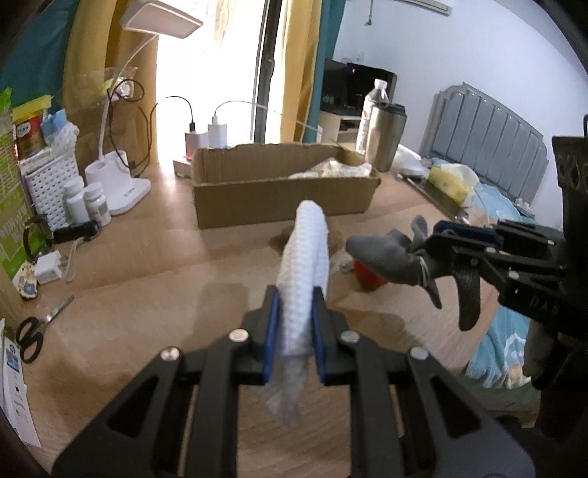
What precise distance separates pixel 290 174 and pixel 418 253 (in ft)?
0.938

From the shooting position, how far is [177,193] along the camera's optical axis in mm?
335

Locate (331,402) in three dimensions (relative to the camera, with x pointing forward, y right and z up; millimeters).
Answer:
(138, 31, -128)

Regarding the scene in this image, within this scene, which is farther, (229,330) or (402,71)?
(402,71)

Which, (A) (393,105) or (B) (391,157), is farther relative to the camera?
(B) (391,157)

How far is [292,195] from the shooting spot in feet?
0.914

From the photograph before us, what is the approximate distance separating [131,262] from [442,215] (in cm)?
52.9

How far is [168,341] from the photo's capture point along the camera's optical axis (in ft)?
0.516

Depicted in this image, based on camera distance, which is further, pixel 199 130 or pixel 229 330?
pixel 199 130

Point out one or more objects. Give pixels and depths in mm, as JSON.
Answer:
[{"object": "socks", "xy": [386, 257], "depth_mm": 154}, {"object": "folded white waffle cloth", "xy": [305, 265], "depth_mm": 117}]

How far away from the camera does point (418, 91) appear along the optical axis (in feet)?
5.065

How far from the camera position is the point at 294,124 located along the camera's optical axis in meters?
1.035

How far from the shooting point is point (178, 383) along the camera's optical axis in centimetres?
5.5

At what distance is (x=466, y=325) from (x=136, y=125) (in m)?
0.603

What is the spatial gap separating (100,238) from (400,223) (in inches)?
18.16

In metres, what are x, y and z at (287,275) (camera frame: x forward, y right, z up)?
(0.115, -0.002, -0.019)

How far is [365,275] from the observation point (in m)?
0.226

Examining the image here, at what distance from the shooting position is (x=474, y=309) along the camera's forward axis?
12.1 centimetres
